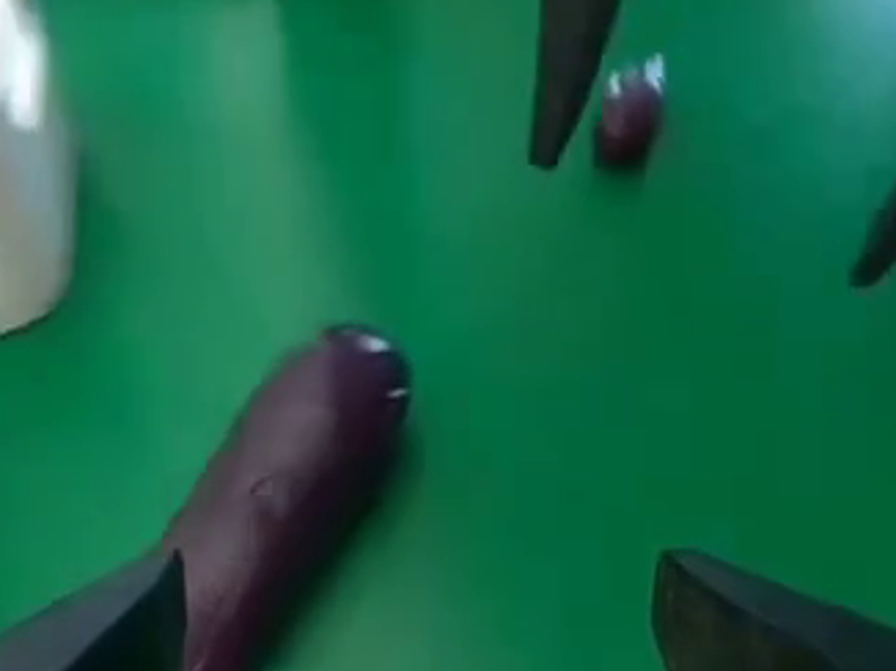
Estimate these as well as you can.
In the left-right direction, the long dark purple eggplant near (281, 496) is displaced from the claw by 2.6 cm to the left.
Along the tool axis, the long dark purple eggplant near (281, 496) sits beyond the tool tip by 10.8 cm.
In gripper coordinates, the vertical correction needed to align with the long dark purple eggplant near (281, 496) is 3.1 cm down.
